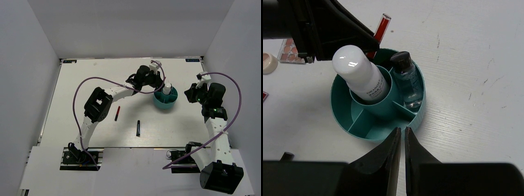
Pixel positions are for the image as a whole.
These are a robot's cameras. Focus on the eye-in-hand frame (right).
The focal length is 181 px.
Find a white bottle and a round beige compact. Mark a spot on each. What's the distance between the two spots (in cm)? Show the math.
White bottle: at (362, 74), depth: about 19.7 cm
Round beige compact: at (268, 62), depth: about 41.3 cm
Offset across the image: about 28.5 cm
Depth offset = 41.3 - 19.7 = 21.6 cm
Distance = sqrt(offset across the image^2 + depth offset^2) = sqrt(28.5^2 + 21.6^2) = 35.8 cm
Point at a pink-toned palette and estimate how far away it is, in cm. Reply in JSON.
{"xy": [289, 49], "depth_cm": 43.0}
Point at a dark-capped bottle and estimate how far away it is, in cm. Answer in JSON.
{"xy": [407, 81], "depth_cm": 27.5}
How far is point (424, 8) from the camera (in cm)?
41.7
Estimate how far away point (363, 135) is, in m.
0.31
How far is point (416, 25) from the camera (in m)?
0.41
